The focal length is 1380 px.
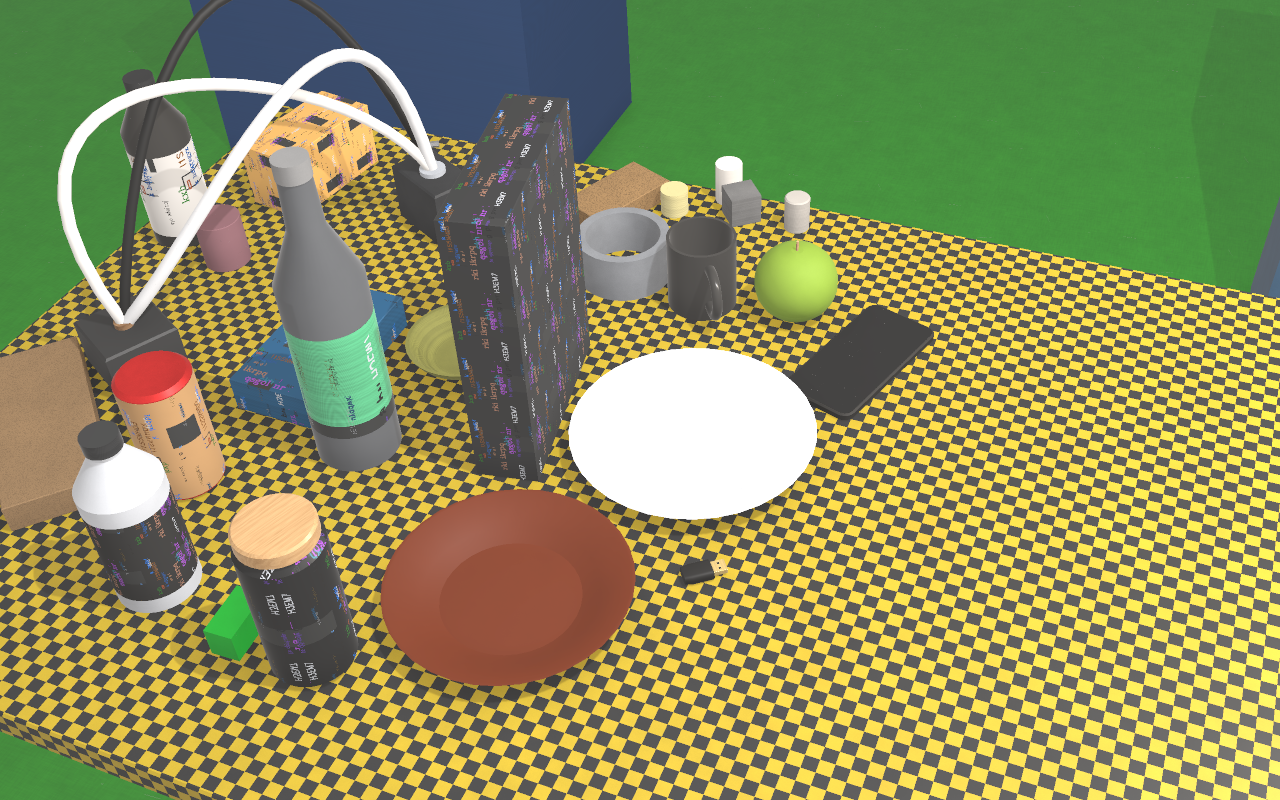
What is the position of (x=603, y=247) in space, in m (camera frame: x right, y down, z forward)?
(-0.038, -0.159, 1.443)

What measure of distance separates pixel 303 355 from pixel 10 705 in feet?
1.14

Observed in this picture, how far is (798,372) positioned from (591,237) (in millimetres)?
276

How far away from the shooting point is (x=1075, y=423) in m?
1.23

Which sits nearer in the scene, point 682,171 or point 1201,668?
point 1201,668

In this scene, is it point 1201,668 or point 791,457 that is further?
point 791,457

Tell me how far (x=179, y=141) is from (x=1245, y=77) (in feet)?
8.65

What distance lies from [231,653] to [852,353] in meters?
0.61

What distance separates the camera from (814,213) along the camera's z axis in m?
1.49

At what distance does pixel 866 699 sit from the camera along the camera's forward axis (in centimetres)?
102.5

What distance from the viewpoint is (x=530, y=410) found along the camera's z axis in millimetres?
1154

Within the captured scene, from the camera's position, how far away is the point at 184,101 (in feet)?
10.96

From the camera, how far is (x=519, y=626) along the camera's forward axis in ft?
3.56

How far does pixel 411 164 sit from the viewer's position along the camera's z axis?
57.98 inches

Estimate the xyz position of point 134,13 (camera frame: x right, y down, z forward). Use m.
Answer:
(-1.352, -1.034, 3.702)

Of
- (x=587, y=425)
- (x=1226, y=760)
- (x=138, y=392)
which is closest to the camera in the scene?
(x=1226, y=760)

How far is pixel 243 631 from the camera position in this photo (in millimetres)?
1072
